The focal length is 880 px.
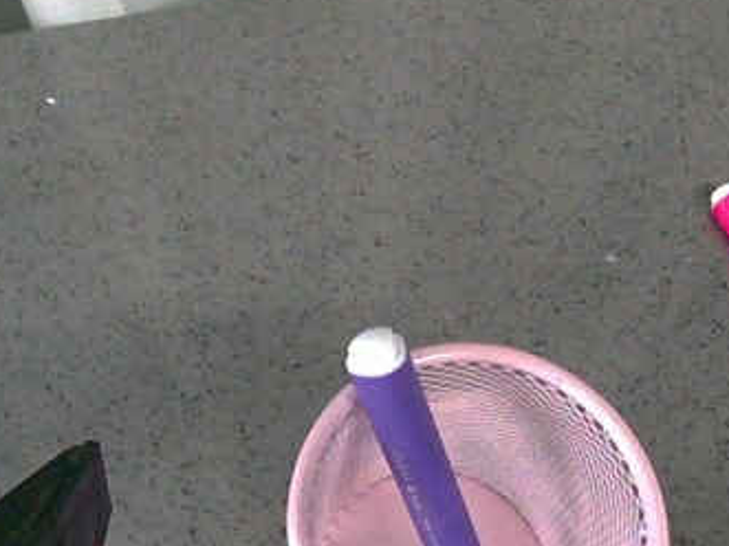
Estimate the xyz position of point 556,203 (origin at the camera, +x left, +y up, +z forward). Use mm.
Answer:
(-82, 30, 377)

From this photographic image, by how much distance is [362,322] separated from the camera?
340mm

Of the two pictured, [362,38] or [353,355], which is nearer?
[353,355]

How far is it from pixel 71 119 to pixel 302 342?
0.15m

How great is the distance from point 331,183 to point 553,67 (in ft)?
0.42

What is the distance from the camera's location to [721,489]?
1.028 ft

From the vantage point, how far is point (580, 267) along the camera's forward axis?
14.20 inches

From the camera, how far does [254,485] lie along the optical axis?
0.997ft

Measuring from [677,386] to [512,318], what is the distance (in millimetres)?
68

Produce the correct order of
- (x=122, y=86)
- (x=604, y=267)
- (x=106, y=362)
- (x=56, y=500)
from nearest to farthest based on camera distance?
(x=56, y=500) < (x=106, y=362) < (x=604, y=267) < (x=122, y=86)

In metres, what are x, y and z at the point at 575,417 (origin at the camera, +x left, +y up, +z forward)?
(-0.055, -0.037, 0.225)

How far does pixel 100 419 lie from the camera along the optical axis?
31.4 centimetres

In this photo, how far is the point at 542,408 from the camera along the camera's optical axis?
0.763 feet

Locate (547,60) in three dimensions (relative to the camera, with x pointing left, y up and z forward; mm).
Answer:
(-88, 102, 424)

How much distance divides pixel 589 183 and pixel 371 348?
21.5 centimetres

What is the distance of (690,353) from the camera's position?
34.3cm

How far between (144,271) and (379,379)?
0.575 ft

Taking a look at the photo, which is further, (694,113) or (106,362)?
(694,113)

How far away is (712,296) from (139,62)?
27.2 cm

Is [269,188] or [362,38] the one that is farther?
[362,38]

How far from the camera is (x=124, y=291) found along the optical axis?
342 mm

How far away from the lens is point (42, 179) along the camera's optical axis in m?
0.37

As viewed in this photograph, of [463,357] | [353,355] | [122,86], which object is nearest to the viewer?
[353,355]
